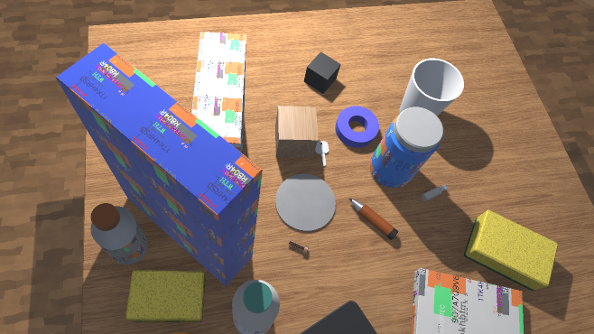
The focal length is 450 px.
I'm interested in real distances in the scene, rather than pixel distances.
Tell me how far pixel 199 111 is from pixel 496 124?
0.539m

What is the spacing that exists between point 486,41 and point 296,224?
1.730ft

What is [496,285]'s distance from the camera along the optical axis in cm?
64.8

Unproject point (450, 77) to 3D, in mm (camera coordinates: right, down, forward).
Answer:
(242, -142, 722)

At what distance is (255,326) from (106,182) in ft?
1.083

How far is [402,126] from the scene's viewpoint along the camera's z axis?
0.608m

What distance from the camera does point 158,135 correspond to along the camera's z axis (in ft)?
1.244

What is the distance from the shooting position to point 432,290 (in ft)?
2.078

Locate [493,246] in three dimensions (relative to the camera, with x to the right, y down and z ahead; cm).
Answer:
(27.7, 11.3, 65.5)

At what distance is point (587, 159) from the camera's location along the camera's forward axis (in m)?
1.590

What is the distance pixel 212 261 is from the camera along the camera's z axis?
0.539 m

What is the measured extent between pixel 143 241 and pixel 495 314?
1.601 ft

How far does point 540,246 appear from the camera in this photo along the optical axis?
664mm

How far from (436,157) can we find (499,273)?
19.9cm

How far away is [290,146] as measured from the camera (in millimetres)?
687

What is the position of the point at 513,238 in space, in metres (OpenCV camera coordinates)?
(0.308, 0.103, 0.664)

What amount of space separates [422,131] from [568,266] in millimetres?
322

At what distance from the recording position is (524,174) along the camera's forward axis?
29.84 inches
